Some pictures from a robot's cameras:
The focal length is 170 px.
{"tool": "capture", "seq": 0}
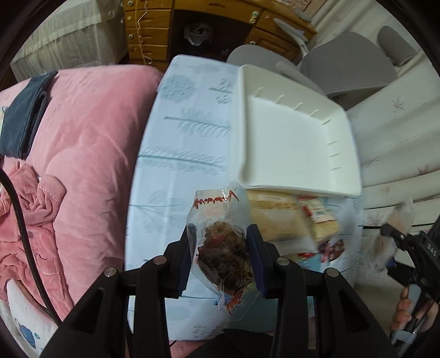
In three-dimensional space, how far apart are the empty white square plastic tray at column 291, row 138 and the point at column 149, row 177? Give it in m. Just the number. 0.327
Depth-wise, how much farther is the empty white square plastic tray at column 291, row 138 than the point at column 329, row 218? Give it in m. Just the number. 0.065
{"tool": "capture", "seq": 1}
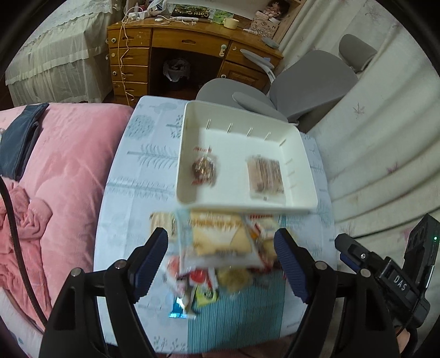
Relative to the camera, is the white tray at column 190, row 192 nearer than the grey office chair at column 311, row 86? Yes.
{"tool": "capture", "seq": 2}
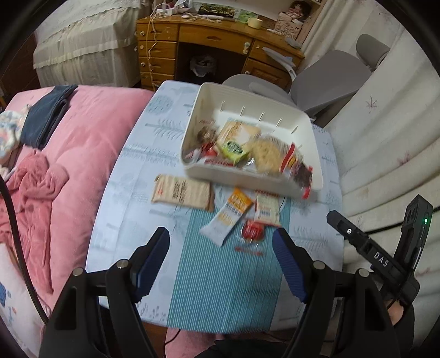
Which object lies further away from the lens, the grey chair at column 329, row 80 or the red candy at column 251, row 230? grey chair
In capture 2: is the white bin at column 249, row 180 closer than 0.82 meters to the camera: Yes.
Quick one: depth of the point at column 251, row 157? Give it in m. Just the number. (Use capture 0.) 0.332
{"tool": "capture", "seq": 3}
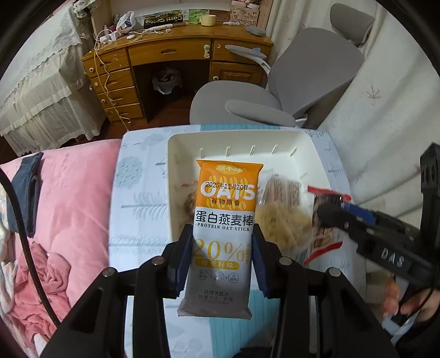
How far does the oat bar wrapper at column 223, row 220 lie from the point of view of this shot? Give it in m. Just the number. 0.105
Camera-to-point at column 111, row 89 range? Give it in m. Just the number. 0.847
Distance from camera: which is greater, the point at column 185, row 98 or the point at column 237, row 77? point at column 185, row 98
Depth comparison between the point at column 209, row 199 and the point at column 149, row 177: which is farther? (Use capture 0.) point at column 149, row 177
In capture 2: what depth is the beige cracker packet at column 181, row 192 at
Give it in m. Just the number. 0.345
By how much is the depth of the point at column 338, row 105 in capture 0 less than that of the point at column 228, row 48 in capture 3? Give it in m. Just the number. 0.340
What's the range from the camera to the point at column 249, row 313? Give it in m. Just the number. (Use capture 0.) 0.280
